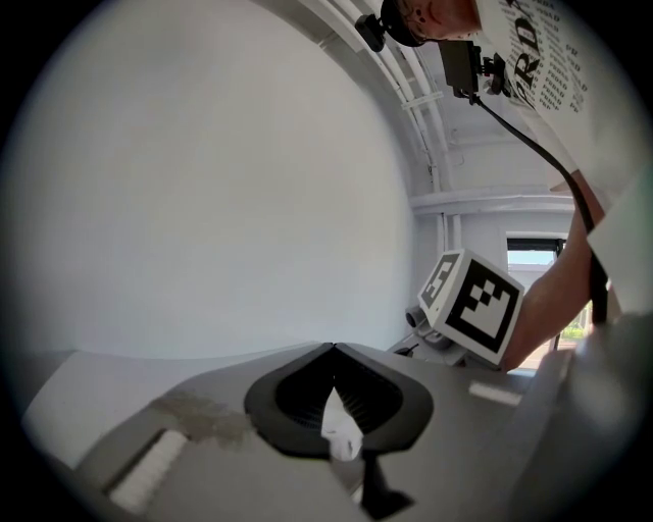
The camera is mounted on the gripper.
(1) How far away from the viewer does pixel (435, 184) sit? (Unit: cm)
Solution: 157 centimeters.
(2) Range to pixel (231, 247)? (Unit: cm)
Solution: 42 centimeters.
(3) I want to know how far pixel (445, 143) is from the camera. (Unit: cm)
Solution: 128 centimeters.
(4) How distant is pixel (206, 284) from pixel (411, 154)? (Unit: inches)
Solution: 99 inches.
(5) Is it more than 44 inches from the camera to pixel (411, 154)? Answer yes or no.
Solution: Yes.
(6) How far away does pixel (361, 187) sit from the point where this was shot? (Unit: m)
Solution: 0.87 meters.
